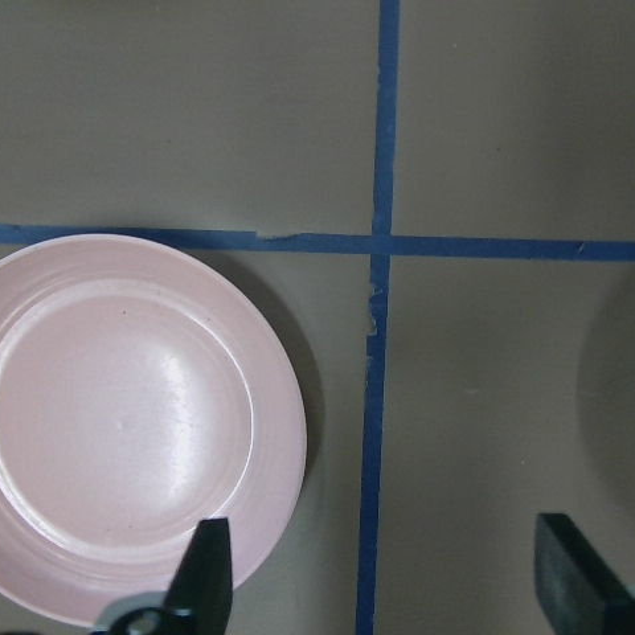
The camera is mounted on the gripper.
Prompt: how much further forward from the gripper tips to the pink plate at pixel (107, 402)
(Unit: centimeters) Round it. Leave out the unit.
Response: 17

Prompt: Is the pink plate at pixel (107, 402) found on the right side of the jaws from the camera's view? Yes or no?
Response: no

